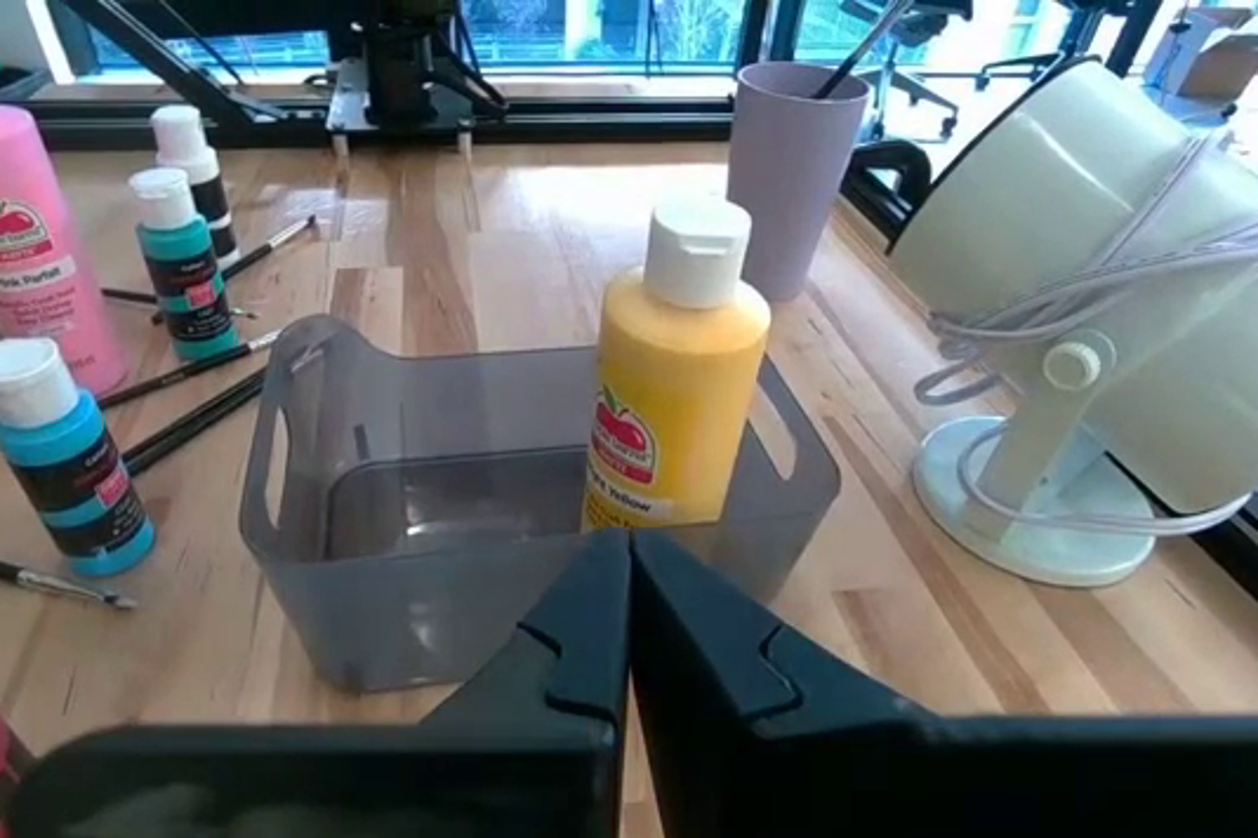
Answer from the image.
**Question:** If the yellow bottle @ x=672, y=389 were perfectly sharp in this shot, would any blur on the lilac cup come from it being behind the focus or in front of the focus?
**Answer:** Behind the focus.

**Question:** Of the yellow bottle @ x=672, y=389 and the lilac cup, is the lilac cup the one that isn't nearer the camera?
**Answer:** Yes.

**Question:** If you crop this photo a little at a time from the bottom edge, which of the lilac cup or the yellow bottle @ x=672, y=389 gets cut off first?
**Answer:** The yellow bottle.

